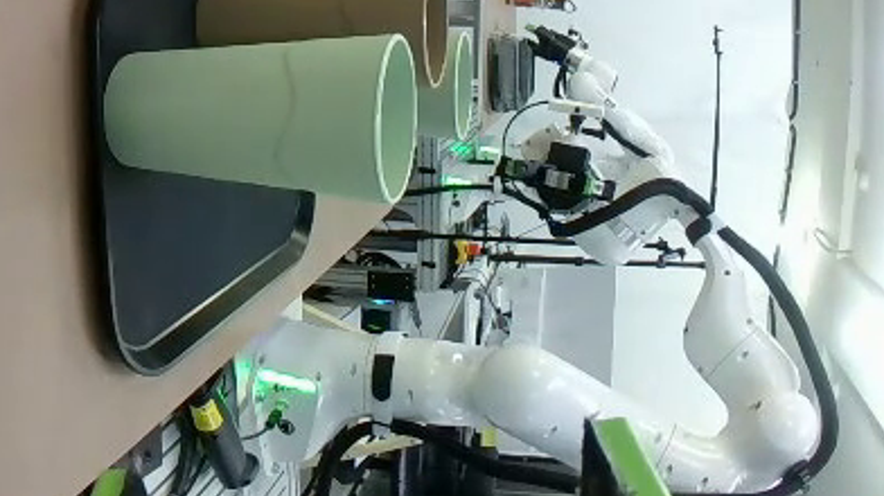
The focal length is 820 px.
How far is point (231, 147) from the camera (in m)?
0.391
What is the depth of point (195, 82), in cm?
39.3
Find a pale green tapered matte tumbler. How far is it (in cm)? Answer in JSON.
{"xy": [312, 116], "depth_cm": 37.0}
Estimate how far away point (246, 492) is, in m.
1.013
